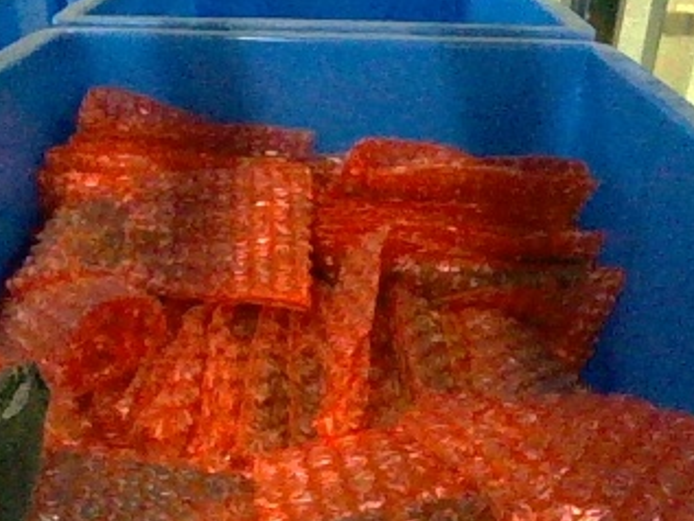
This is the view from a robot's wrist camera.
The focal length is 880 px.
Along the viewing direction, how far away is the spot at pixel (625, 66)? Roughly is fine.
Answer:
Approx. 48 cm.
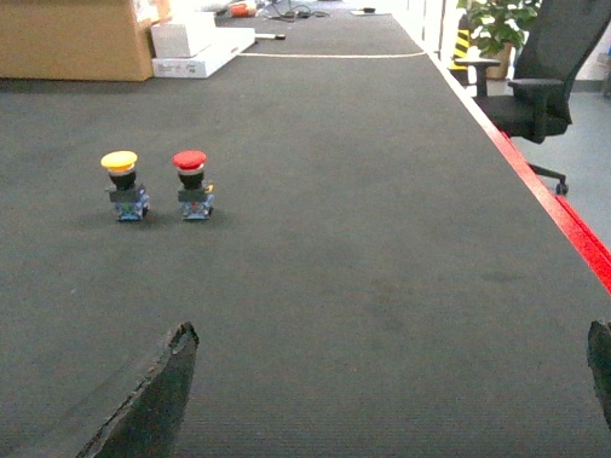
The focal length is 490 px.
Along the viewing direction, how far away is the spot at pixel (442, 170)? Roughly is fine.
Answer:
Approx. 73 cm.
